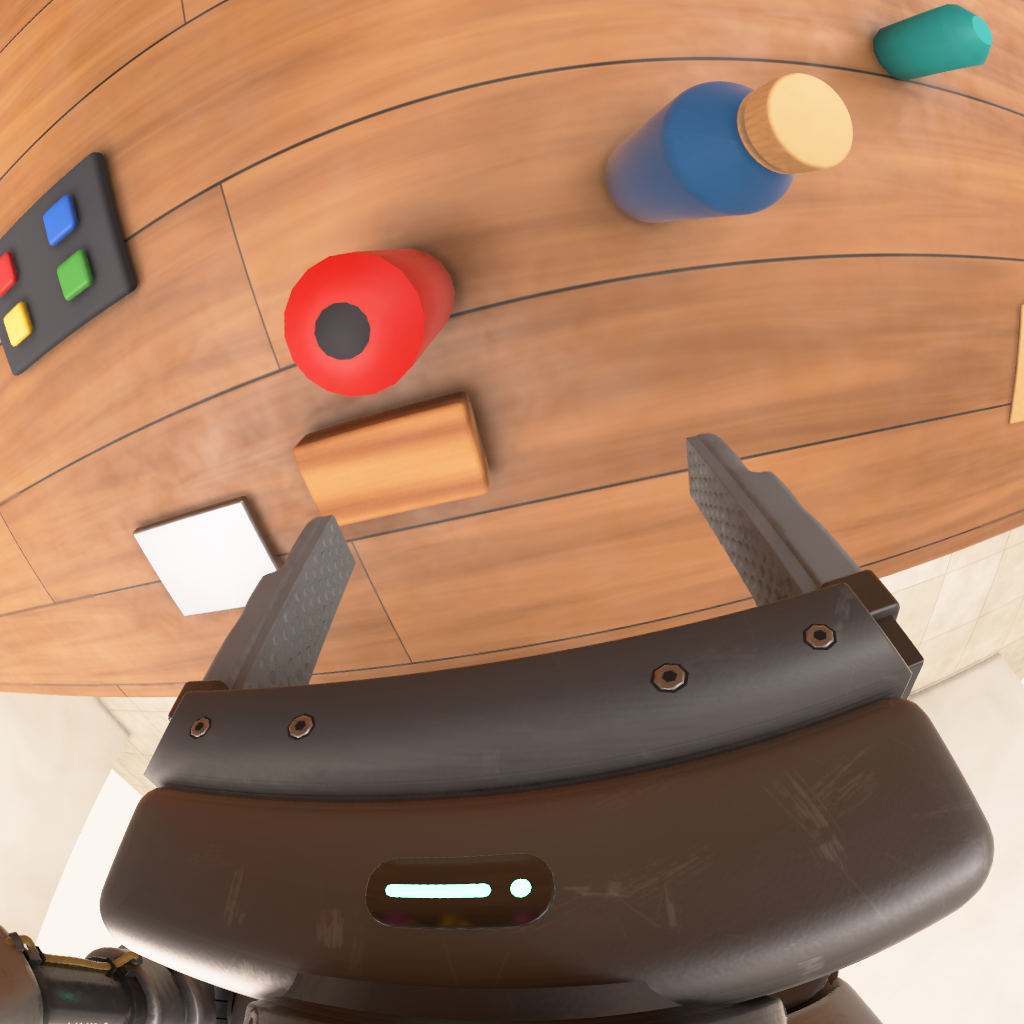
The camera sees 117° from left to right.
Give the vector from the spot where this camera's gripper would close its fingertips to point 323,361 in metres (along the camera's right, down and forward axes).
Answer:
(-0.072, -0.055, 0.026)

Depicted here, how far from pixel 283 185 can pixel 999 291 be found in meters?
0.561

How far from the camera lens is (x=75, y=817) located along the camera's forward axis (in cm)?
141.1

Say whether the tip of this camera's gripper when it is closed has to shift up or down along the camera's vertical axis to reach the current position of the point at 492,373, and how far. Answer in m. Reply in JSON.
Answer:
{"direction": "up", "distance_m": 0.085}

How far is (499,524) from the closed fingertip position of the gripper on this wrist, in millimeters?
215

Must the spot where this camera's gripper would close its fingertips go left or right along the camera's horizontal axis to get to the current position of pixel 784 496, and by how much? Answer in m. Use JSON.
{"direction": "right", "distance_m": 0.063}

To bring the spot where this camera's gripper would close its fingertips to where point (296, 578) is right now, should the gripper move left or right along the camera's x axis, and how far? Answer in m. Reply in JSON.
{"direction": "left", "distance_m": 0.057}

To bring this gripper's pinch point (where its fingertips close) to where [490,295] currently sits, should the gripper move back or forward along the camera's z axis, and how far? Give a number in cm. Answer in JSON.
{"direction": "forward", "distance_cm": 13.3}

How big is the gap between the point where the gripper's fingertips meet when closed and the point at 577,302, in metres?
0.189

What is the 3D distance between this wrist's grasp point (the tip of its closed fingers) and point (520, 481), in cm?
19.8

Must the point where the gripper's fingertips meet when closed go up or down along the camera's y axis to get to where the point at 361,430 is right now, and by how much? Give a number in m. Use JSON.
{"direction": "up", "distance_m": 0.048}

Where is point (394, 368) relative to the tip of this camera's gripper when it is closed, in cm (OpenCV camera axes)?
(-4.5, -5.4, 3.5)

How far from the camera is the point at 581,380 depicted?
31.3 cm

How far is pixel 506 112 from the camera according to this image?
0.227 meters

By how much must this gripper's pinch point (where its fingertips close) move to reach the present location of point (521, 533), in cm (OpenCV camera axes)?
(0.8, 1.9, 21.9)

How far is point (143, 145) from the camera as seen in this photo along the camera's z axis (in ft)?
0.701

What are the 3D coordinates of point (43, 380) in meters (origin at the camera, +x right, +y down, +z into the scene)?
(-0.412, -0.116, 0.293)

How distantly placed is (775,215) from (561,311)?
6.26 inches

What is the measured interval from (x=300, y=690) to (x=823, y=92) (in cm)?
18.7

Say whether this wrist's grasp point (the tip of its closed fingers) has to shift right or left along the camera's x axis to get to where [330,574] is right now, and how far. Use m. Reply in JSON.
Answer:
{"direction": "left", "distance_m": 0.054}
